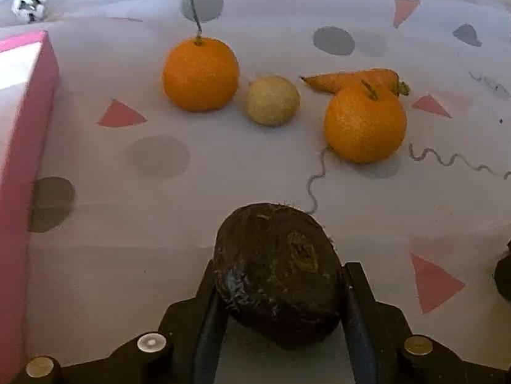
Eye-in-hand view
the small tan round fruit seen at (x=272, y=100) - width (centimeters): 3
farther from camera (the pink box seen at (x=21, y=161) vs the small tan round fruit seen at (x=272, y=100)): small tan round fruit
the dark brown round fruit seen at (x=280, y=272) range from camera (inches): 4
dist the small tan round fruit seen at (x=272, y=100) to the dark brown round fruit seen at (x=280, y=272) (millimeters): 104
